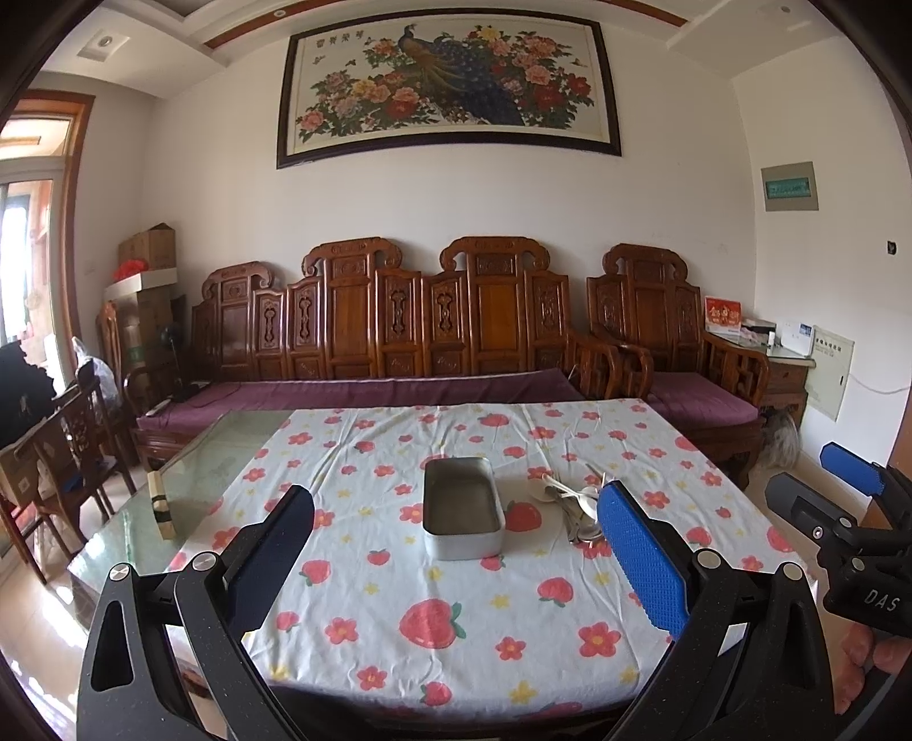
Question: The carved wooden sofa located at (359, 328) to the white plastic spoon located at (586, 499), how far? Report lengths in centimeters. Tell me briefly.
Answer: Roughly 136.4 cm.

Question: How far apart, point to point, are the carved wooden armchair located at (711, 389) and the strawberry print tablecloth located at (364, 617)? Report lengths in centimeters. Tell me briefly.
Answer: The distance is about 161.5 cm.

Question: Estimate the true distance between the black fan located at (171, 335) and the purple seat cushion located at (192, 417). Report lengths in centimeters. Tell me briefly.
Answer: Looks like 55.5 cm.

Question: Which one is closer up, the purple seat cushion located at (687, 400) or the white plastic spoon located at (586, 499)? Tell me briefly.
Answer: The nearer one is the white plastic spoon.

